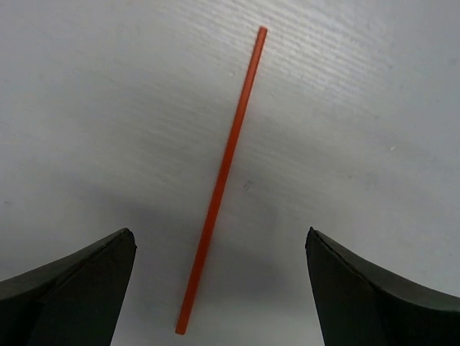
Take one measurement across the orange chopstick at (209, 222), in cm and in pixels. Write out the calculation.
Physical size ≈ 19.1 cm
Endpoints: (179, 334), (263, 26)
Size in pixels = √((263 - 179)² + (334 - 26)²) = 319 px
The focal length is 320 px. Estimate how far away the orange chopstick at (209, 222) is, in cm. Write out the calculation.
Depth = focal length · physical size / size in pixels = 320 · 19.1 / 319 = 19.2 cm
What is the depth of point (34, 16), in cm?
15.5
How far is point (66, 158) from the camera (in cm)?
17.8
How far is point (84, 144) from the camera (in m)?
0.175
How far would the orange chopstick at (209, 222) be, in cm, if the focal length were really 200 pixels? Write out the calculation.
Depth = focal length · physical size / size in pixels = 200 · 19.1 / 319 = 12.0 cm
